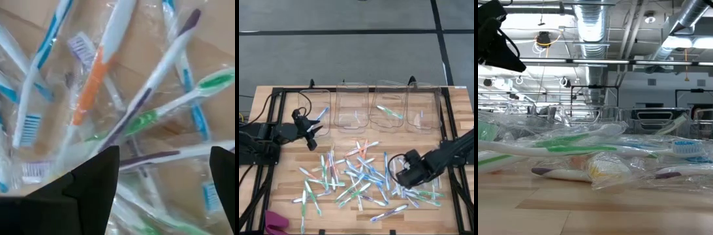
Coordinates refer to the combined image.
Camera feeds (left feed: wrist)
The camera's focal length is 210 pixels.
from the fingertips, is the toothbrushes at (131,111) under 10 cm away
yes
